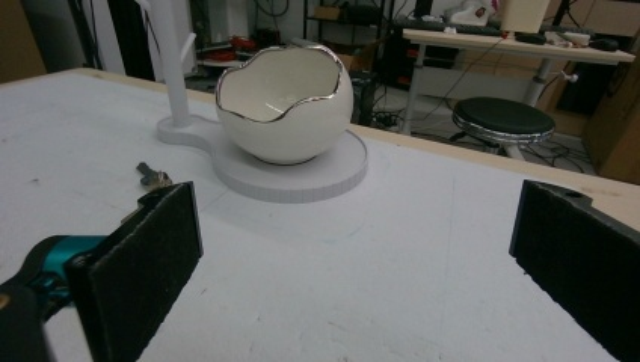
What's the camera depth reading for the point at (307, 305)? 20.9 centimeters
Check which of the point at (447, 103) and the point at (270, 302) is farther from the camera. the point at (447, 103)
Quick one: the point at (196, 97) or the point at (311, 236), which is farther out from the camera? the point at (196, 97)
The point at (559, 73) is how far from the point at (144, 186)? 243.6 centimeters
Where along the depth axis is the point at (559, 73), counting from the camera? 198.5 centimeters
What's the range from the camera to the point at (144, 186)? 30.5 centimeters
